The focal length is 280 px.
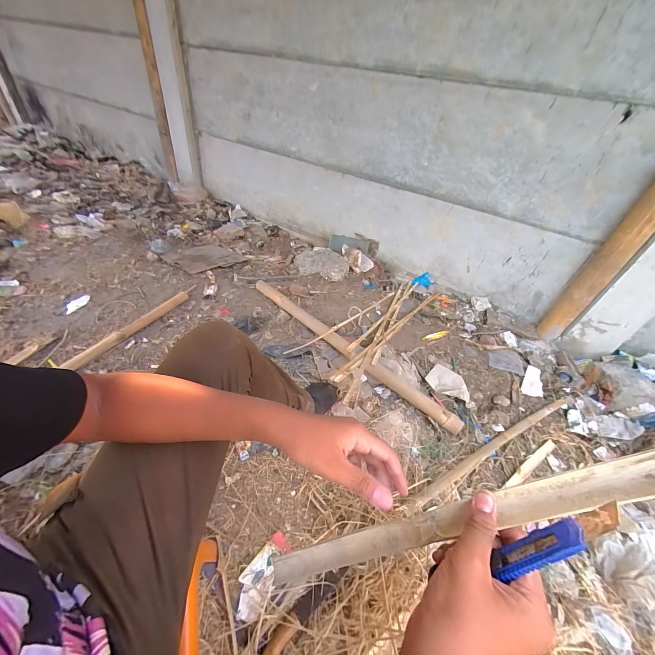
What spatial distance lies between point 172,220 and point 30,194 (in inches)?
26.61

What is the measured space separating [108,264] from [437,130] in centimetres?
148.7

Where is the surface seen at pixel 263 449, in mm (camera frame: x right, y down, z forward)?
(-172, 328, 753)

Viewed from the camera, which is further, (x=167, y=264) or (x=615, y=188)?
(x=167, y=264)

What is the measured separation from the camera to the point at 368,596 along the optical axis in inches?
21.05

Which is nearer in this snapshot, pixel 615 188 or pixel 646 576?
pixel 646 576

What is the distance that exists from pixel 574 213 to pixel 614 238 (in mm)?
154

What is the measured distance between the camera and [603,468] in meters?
0.23

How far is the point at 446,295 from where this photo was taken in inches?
55.89

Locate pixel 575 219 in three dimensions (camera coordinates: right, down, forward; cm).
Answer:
(90.2, -39.3, 102.2)

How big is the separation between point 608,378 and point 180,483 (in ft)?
4.47

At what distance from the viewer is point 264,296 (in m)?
1.23

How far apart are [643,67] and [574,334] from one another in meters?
0.85

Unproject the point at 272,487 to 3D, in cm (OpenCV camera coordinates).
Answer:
(-13.6, 39.6, 69.3)

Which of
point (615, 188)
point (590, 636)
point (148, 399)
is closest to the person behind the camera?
point (148, 399)

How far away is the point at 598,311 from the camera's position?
1.07 metres

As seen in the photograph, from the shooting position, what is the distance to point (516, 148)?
3.256 ft

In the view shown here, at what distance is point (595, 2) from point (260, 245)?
1.49m

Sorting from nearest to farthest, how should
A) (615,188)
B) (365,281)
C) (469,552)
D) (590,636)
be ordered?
1. (469,552)
2. (590,636)
3. (615,188)
4. (365,281)

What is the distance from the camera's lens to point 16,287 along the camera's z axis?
105.2 centimetres

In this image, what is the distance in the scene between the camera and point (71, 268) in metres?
1.17

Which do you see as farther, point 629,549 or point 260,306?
point 260,306

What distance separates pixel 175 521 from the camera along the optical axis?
34.3 cm
